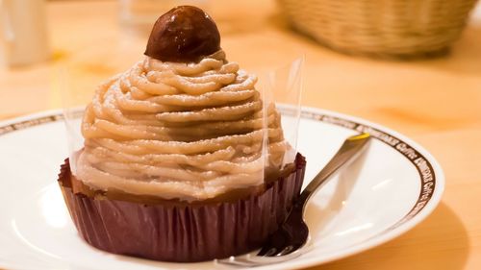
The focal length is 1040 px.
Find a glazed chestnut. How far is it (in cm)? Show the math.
Pixel: (183, 36)
Edge pixels: (147, 43), (217, 29)
Apparent span = sqrt((217 - 147)^2 + (43 - 29)^2) = 71 px
Physical span: about 2.2 cm
Depth = focal length * physical span / apparent span = 1040 * 2.2 / 71 = 32.2 cm
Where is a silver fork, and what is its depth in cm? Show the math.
Pixel: (294, 219)
Edge pixels: (256, 265), (366, 133)
Apparent span = sqrt((366 - 256)^2 + (265 - 133)^2) = 172 px
Physical span: about 5.4 cm
Depth = focal length * physical span / apparent span = 1040 * 5.4 / 172 = 32.7 cm
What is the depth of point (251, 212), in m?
0.313
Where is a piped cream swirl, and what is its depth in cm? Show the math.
Pixel: (179, 132)
Edge pixels: (85, 137), (279, 124)
Apparent span = sqrt((279 - 85)^2 + (137 - 124)^2) = 194 px
Physical span: about 5.9 cm
Depth = focal length * physical span / apparent span = 1040 * 5.9 / 194 = 31.6 cm
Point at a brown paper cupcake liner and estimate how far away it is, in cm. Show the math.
Pixel: (181, 221)
Edge pixels: (75, 225), (285, 217)
Apparent span = sqrt((285 - 75)^2 + (225 - 217)^2) = 210 px
Physical span: about 6.3 cm
Depth = focal length * physical span / apparent span = 1040 * 6.3 / 210 = 31.2 cm
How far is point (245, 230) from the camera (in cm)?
31.5
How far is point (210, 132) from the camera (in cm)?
31.3
